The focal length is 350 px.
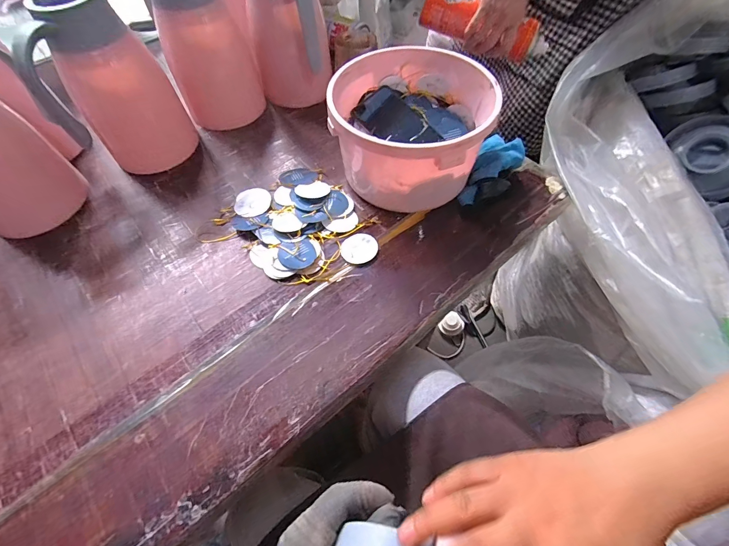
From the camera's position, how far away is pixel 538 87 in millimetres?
711

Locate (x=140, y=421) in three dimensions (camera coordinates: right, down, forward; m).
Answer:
(-0.244, 0.161, 0.382)

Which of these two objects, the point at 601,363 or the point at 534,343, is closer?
the point at 601,363

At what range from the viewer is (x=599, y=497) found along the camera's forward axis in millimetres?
209

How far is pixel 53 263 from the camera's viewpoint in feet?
1.63

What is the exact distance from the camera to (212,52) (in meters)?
0.56

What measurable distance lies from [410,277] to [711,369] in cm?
36.4

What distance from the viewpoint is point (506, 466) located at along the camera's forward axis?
0.24m

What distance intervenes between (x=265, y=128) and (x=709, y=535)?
0.92 metres

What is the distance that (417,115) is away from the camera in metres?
0.53

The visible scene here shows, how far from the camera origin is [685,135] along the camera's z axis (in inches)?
24.20

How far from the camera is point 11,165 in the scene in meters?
0.48

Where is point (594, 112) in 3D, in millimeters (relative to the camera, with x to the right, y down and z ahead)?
(442, -309, 676)

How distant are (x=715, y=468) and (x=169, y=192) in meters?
0.69

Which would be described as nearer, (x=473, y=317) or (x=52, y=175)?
(x=52, y=175)

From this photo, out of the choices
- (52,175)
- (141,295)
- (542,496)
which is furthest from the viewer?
(52,175)

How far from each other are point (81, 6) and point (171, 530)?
606 mm

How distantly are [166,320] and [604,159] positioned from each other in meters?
0.70

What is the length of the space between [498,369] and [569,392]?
130 mm

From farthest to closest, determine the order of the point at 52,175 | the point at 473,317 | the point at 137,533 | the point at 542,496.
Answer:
the point at 473,317, the point at 52,175, the point at 137,533, the point at 542,496

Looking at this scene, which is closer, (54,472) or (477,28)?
(54,472)

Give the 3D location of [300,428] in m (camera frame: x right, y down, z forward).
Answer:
(-0.068, 0.167, 0.376)

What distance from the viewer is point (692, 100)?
66.7cm
